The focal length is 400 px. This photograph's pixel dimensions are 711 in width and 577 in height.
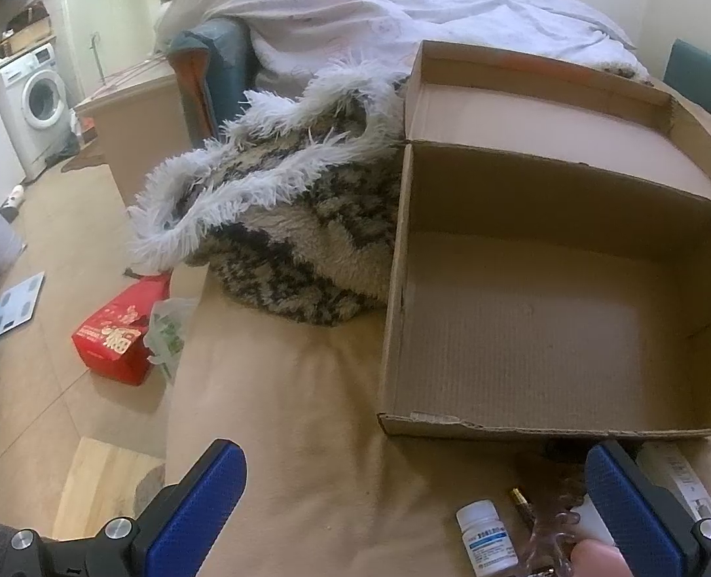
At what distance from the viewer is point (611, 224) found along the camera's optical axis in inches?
11.23

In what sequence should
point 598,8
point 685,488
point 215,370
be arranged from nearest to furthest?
1. point 685,488
2. point 215,370
3. point 598,8

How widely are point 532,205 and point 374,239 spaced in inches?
5.06

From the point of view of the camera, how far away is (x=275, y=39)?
0.52 meters

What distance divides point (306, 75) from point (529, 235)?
0.37 meters

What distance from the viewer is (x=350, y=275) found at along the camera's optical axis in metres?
0.33

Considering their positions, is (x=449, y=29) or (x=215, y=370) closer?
(x=215, y=370)

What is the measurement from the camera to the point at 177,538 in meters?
0.07

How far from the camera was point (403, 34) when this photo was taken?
0.50 metres

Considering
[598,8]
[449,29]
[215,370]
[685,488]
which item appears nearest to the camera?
[685,488]

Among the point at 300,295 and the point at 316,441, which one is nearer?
the point at 316,441

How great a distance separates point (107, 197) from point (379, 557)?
5.975 feet

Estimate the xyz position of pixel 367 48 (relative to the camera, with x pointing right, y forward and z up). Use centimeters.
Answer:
(0.5, 48.6, 33.1)

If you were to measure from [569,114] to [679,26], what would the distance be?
1.66 meters

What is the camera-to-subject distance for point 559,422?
257 mm

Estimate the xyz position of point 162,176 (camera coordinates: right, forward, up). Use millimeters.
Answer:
(-205, 379, 118)

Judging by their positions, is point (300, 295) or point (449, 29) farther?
point (449, 29)

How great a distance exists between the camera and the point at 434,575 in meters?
0.20

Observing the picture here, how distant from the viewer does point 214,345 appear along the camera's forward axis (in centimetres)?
33.8

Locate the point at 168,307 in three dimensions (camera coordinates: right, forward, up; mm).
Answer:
(-367, 729, -29)

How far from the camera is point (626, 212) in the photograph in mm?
266

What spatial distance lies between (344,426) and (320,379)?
0.144 ft

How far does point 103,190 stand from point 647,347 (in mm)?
1998
